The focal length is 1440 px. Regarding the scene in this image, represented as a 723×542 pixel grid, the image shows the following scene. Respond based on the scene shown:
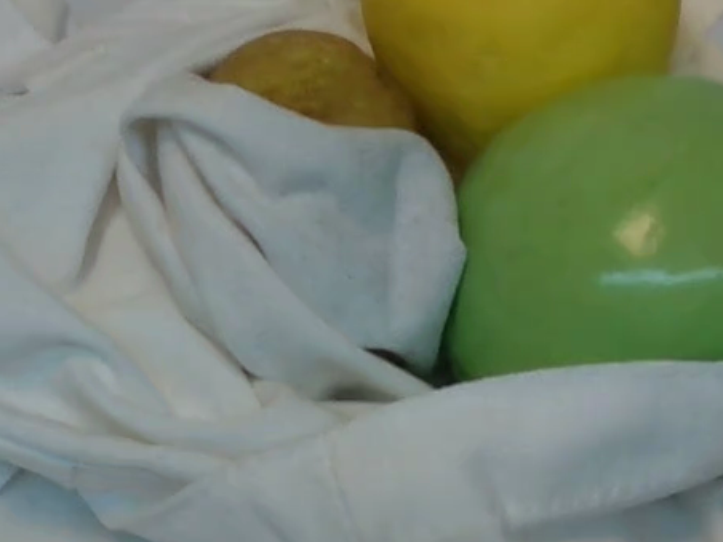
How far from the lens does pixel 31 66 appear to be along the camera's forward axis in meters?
0.338

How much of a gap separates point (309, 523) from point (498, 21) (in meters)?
0.113

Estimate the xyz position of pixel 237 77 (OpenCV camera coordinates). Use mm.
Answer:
(-27, -42, 319)

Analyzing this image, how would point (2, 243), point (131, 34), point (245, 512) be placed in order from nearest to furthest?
point (245, 512) → point (2, 243) → point (131, 34)

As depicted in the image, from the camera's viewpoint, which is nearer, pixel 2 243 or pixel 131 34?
pixel 2 243

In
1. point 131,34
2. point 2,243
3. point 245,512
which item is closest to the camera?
point 245,512

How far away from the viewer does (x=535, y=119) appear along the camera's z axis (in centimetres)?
30.1

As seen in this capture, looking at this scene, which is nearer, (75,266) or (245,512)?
(245,512)

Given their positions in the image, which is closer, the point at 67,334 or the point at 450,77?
the point at 67,334

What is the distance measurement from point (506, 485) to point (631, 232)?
2.27 inches

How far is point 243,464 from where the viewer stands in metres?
0.255

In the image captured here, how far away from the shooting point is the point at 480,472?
243 mm

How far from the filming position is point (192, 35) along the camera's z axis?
0.344 metres

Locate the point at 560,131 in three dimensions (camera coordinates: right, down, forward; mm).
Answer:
(38, -27, 291)

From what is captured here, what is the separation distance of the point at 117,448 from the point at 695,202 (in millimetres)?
115

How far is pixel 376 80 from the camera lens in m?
0.320

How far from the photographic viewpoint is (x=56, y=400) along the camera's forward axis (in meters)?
0.286

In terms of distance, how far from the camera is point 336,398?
0.286m

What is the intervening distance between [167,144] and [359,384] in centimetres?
6.1

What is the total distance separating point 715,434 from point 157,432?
0.100m

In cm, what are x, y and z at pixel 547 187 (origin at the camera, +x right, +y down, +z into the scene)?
(3.5, -1.6, 28.4)

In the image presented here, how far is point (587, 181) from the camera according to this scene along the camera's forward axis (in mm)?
281

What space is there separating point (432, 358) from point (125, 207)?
71mm
